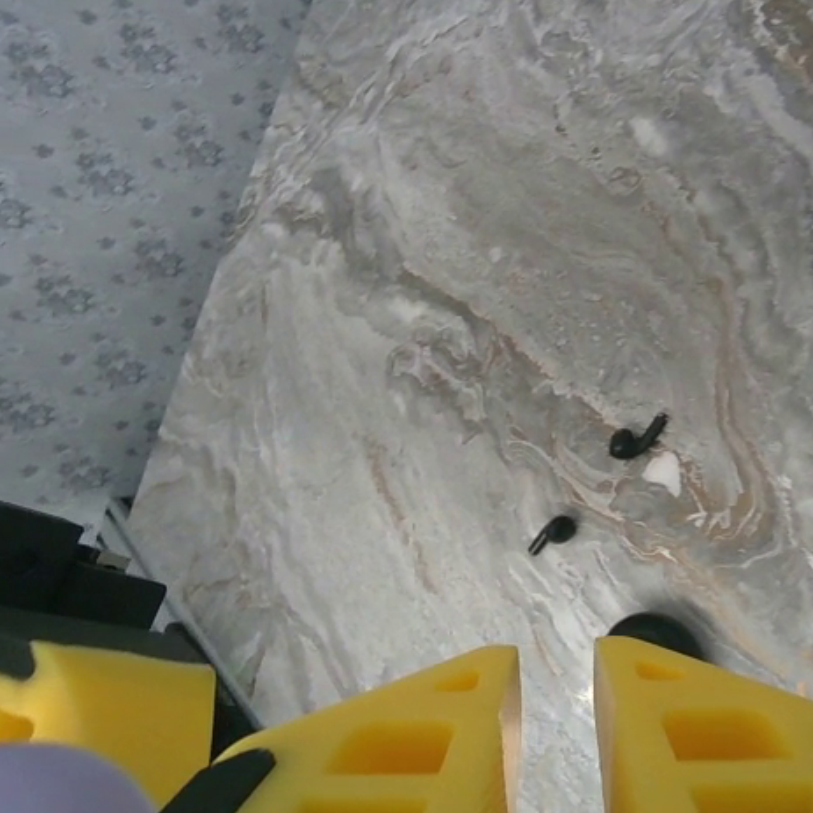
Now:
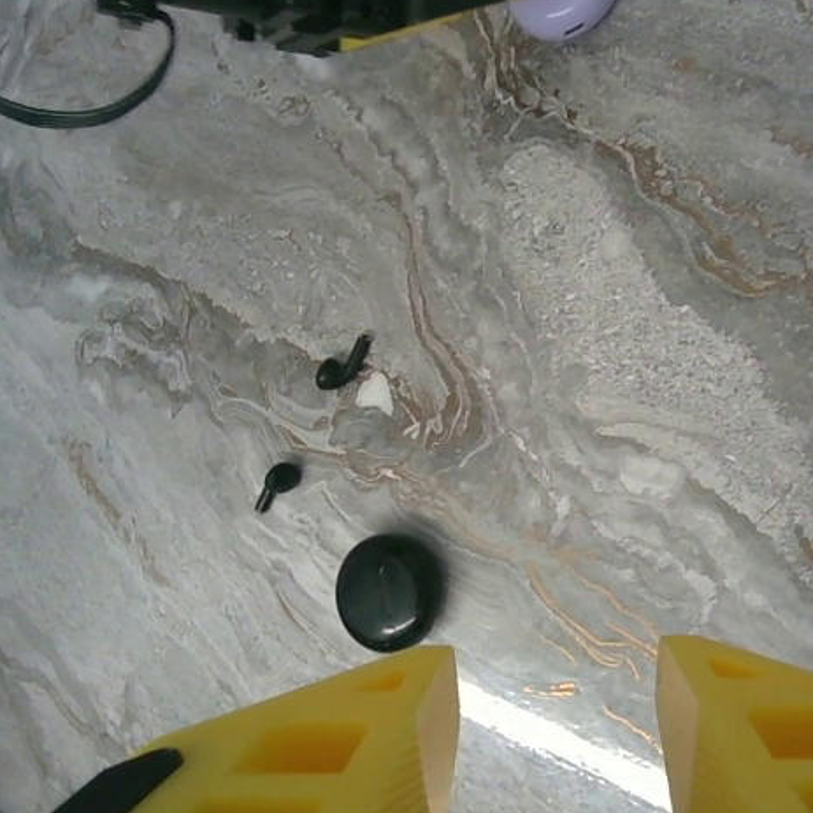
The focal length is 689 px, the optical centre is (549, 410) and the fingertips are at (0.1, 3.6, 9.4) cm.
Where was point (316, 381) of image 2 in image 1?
[609, 448]
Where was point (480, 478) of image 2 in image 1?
[761, 584]
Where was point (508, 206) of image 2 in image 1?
out of view
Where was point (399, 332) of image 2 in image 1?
[699, 418]
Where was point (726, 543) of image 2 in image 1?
out of view
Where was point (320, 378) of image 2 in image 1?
[615, 447]
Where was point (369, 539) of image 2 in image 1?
[640, 614]
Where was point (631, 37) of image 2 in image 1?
out of view
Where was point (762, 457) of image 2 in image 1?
out of view
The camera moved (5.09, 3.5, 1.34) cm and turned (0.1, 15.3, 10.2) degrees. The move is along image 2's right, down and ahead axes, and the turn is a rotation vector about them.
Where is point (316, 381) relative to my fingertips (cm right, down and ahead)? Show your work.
Same point in image 1: (609, 448)
Lens distortion: small
Corrected for the turn = (609, 448) rotated by (-0.1, -15.3, -10.2) degrees = (431, 455)
Parallax in x = 431 - 316 = 115 px
Pixels from centre = 431 - 549 = -118 px
Depth = (focal length * move right - pixels from centre * move ahead) / parallax = (689 * 5.09 - (-118) * 1.34) / 115 = (3507.01 - (-158.12)) / 115 = 3665.13 / 115 = 31.9 cm
Right of the camera = (x - centre x) * depth / focal length = (316 - 549) * 31.9 / 689 = -10.8 cm
Down from the camera = (y - centre y) * depth / focal length = (381 - 410) * 31.9 / 689 = -1.3 cm
From the fingertips = (right, down, depth) - fingertips = (-10.8, -1.3, 31.9) - (0.1, 3.6, 9.4) = (-10.9, -4.9, 22.5) cm
Would closing now pinch that exact spot? no
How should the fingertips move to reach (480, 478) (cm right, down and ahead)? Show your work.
Same point in image 1: (761, 584)
Lens distortion: small
Corrected for the turn = (761, 584) rotated by (-0.1, -15.3, -10.2) degrees = (597, 554)
Parallax in x = 597 - 480 = 117 px
Pixels from centre = 597 - 549 = 48 px
Depth = (focal length * move right - pixels from centre * move ahead) / parallax = (689 * 5.09 - 48 * 1.34) / 117 = (3507.01 - 64.32) / 117 = 3442.69 / 117 = 29.4 cm
Right of the camera = (x - centre x) * depth / focal length = (480 - 549) * 29.4 / 689 = -2.9 cm
Down from the camera = (y - centre y) * depth / focal length = (478 - 410) * 29.4 / 689 = 2.9 cm
From the fingertips = (right, down, depth) - fingertips = (-2.9, 2.9, 29.4) - (0.1, 3.6, 9.4) = (-3.0, -0.7, 20.0) cm
Would closing now pinch that exact spot? no
